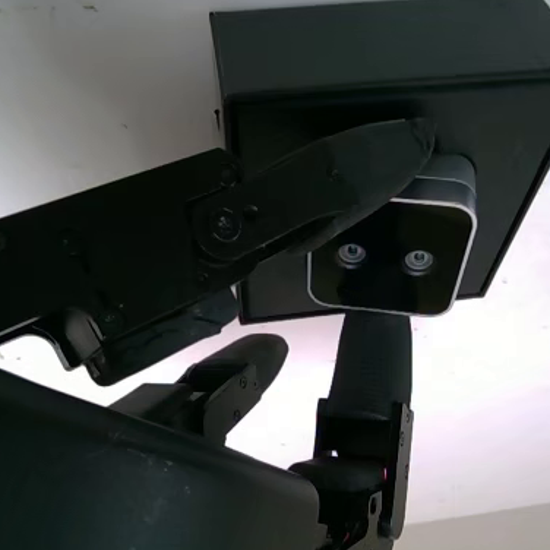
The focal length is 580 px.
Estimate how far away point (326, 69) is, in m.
0.128
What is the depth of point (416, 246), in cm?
13.8
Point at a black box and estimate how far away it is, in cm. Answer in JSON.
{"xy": [490, 66], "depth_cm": 12.9}
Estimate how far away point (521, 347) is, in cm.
33.0
